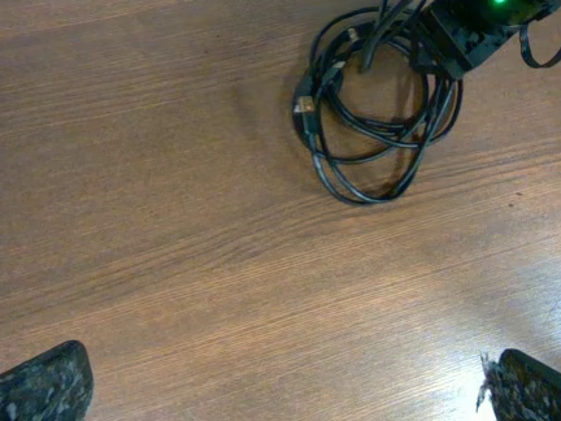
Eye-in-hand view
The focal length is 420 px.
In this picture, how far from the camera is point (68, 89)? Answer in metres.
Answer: Approximately 0.419 m
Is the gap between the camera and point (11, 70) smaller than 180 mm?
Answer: No
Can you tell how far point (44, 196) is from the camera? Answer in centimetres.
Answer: Approximately 39.6 cm
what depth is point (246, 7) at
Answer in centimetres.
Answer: Approximately 45.0 cm
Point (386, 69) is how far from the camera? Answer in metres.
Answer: Approximately 0.444 m
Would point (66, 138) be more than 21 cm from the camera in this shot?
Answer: Yes
